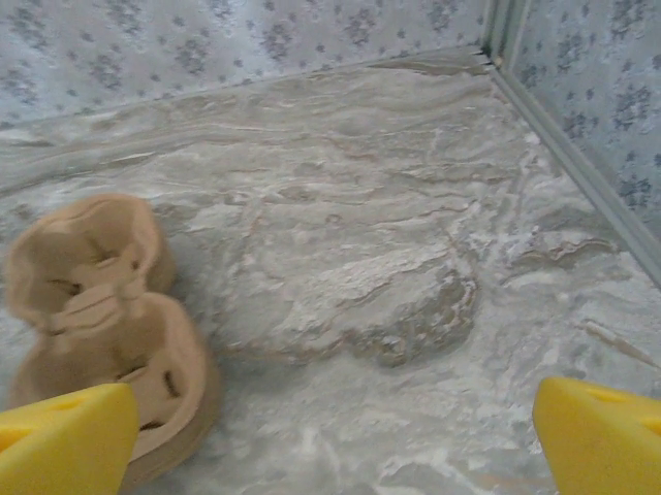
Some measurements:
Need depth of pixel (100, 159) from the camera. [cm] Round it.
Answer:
About 47 cm
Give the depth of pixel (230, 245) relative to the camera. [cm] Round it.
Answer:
About 37 cm
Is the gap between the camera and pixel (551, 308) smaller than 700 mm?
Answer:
Yes
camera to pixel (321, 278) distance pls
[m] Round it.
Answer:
About 0.34 m
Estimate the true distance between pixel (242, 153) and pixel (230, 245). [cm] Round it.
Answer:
About 13 cm
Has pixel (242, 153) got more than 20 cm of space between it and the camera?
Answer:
Yes
